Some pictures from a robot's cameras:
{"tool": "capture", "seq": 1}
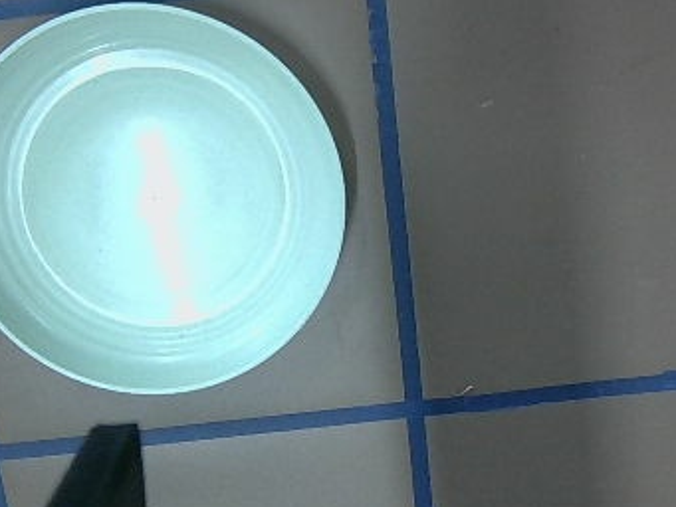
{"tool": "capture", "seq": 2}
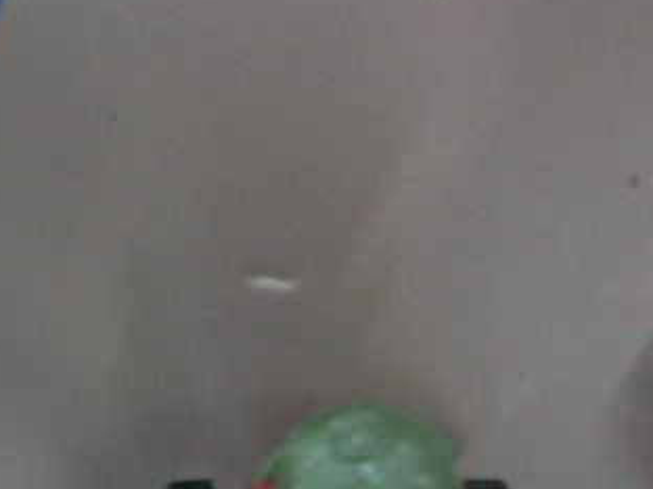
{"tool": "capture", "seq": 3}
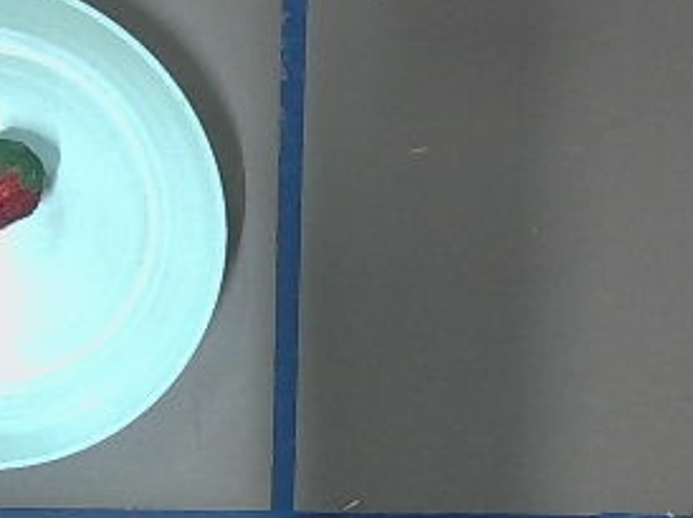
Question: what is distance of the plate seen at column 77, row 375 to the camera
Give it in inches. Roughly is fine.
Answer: 19 inches.

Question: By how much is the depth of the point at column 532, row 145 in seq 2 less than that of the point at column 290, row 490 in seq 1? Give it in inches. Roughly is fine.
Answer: 16 inches.

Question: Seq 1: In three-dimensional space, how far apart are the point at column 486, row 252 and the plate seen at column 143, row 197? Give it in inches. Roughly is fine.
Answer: 7 inches.

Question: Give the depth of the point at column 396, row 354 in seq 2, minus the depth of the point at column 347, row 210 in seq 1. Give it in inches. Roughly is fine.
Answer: -13 inches.

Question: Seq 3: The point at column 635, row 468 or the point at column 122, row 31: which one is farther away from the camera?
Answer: The point at column 635, row 468.

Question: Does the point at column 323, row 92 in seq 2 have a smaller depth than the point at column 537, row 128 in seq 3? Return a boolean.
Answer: True

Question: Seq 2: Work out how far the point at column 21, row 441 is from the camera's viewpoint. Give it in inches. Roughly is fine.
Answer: 6 inches.

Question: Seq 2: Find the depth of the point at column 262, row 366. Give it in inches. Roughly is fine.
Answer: 6 inches.

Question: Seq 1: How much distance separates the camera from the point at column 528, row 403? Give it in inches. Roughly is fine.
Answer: 20 inches.

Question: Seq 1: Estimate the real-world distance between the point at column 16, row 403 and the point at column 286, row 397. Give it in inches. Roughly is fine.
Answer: 6 inches.

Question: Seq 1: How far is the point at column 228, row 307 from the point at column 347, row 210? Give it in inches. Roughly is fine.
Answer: 3 inches.

